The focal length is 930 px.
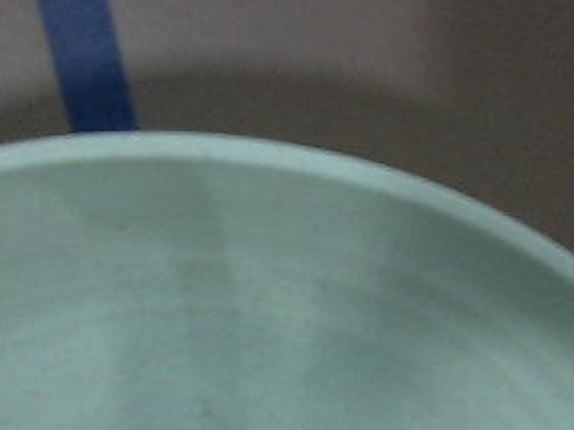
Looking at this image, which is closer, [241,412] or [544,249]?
[544,249]

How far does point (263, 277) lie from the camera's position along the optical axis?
0.144 meters

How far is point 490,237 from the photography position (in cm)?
12.7

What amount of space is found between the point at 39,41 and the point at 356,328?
63 mm

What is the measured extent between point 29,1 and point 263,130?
0.037m

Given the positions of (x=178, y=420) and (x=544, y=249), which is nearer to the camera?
(x=544, y=249)

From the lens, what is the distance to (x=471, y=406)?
0.150 meters

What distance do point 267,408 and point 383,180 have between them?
0.048 m

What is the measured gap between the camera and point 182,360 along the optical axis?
0.491 ft

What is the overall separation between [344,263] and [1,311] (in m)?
0.052

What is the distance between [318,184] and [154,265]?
3.1 centimetres

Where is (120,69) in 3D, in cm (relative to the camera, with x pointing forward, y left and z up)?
(14.3, 2.4, 2.1)

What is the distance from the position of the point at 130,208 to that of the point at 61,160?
0.015 metres

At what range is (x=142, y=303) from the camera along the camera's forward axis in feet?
0.481

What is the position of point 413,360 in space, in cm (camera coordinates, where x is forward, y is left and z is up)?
(14.8, -2.0, -2.3)

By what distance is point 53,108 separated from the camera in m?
0.144

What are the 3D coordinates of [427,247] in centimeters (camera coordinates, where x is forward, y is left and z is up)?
(13.4, -2.0, -0.5)

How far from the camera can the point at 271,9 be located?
0.463ft

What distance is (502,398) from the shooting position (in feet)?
0.487

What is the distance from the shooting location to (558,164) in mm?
146
